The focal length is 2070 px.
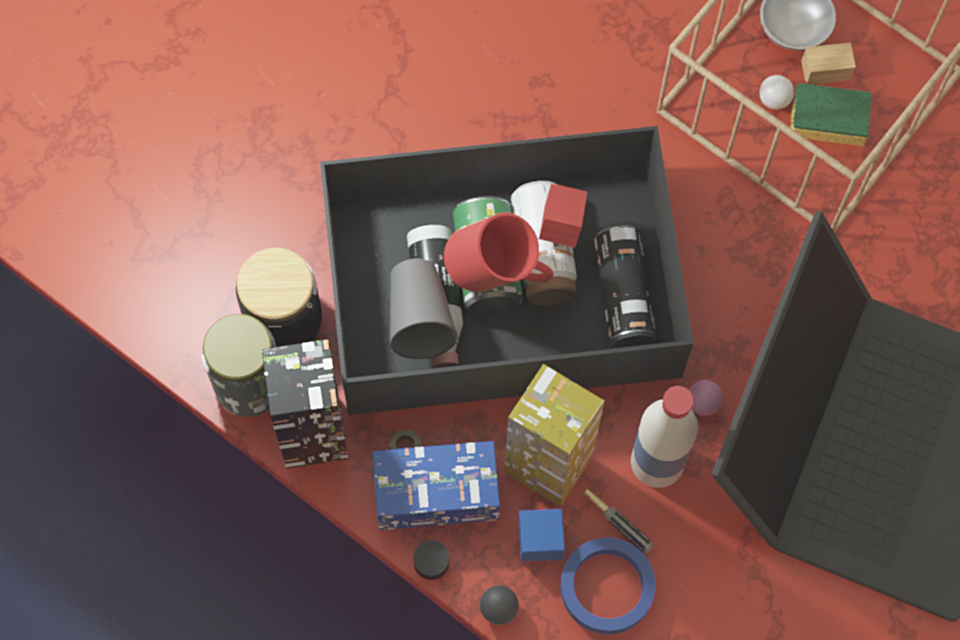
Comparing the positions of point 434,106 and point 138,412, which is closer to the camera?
point 434,106

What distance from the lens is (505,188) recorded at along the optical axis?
7.923ft

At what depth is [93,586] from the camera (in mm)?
2937

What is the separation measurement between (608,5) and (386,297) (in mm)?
460

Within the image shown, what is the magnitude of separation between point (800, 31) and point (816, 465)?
542 mm

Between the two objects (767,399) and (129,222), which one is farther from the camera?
(129,222)

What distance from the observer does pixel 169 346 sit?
7.710 ft

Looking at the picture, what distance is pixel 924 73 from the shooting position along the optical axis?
2472mm

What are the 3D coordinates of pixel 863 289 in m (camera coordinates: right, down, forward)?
(0.434, -0.035, 2.340)

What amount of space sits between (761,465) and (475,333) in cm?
37.0

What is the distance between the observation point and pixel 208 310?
2.365 metres

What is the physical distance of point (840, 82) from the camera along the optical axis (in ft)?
8.096

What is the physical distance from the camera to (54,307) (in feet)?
10.093

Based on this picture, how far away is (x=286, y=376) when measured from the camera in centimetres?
212.5

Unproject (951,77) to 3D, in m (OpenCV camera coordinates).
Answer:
(0.561, -0.289, 2.462)

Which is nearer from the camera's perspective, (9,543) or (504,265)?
(504,265)

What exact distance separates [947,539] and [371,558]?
37.83 inches

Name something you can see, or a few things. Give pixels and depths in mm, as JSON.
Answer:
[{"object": "laptop", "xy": [852, 435], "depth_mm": 2308}, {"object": "cup", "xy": [419, 311], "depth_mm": 2232}]
